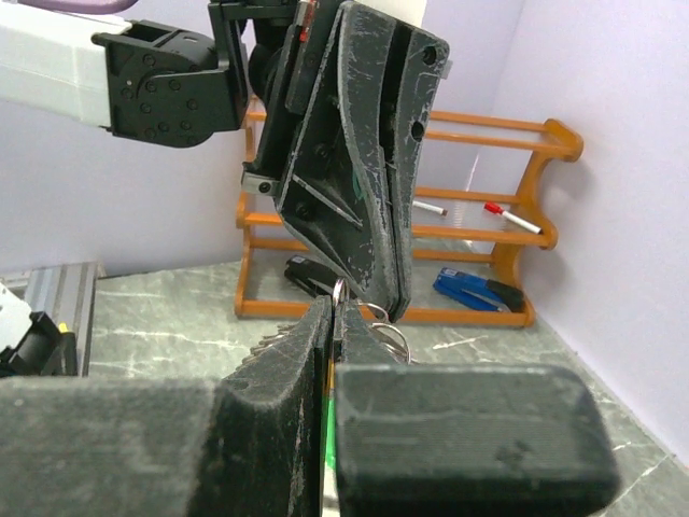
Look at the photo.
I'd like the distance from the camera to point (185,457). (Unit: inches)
The distance between the lens and point (185,457) is 1.2 in.
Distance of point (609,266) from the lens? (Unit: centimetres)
Point (609,266) lies at roughly 64.0 cm from the camera.
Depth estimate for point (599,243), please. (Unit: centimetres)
Point (599,243) is at a depth of 65.1 cm.
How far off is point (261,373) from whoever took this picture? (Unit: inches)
The distance from the camera to point (261,373) is 3.3 in.
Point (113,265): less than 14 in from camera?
No.
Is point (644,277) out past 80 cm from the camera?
No.
